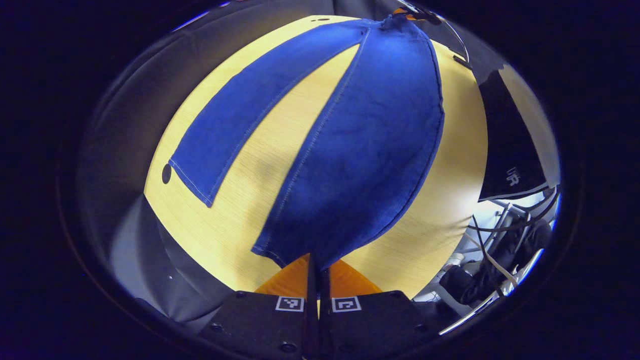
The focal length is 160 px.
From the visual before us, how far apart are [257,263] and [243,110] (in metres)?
0.277

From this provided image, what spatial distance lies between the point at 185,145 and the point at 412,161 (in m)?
0.388

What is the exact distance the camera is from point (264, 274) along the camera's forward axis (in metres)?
0.194

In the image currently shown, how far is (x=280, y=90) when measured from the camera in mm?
223

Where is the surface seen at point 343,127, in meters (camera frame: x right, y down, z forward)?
(0.031, -0.081, 0.205)

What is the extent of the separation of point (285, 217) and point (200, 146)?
209mm

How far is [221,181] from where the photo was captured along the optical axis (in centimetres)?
21.1

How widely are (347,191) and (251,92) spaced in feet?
0.821

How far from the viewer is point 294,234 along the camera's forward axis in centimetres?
19.3

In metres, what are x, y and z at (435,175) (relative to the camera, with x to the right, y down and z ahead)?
(0.164, -0.008, 0.186)

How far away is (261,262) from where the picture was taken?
19.6 cm

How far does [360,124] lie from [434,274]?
295 mm

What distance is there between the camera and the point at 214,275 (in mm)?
201

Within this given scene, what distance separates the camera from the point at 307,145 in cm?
20.7

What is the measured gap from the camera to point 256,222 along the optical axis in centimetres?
20.2

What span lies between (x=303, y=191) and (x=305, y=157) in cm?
4.9

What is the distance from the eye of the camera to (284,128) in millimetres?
213

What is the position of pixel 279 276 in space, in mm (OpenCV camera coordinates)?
(-26, 71, 85)
